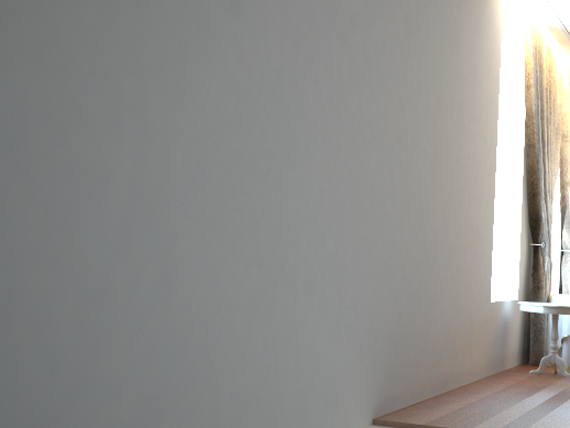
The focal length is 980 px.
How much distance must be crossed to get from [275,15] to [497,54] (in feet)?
17.5

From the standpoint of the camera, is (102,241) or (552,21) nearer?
(102,241)

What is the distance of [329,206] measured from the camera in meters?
6.16

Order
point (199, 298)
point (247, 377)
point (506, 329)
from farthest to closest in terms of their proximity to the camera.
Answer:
point (506, 329) → point (247, 377) → point (199, 298)

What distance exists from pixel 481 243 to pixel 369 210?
324cm

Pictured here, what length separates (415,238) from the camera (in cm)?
777

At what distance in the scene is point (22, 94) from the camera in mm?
3584

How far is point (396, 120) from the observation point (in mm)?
7258

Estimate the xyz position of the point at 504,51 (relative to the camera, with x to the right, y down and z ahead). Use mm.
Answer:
(2675, -1984, 11635)

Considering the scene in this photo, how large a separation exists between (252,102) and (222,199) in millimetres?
582

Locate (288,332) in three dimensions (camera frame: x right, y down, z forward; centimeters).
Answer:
(3, 68, 569)

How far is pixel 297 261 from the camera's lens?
5763 mm

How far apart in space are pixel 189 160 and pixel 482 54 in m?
5.63

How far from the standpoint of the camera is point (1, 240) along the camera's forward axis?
11.6 feet

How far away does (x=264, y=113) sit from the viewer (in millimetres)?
5299

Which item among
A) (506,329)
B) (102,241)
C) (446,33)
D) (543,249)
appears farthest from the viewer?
(543,249)

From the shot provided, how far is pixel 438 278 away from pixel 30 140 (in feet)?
17.4

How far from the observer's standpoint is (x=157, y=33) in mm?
4337

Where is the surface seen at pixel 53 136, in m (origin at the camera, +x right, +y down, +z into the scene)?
(-0.86, -0.29, 3.75)

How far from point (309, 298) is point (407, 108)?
2182mm

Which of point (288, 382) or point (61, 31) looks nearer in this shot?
point (61, 31)

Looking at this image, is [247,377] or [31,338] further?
[247,377]

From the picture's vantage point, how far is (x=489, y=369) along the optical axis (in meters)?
10.2
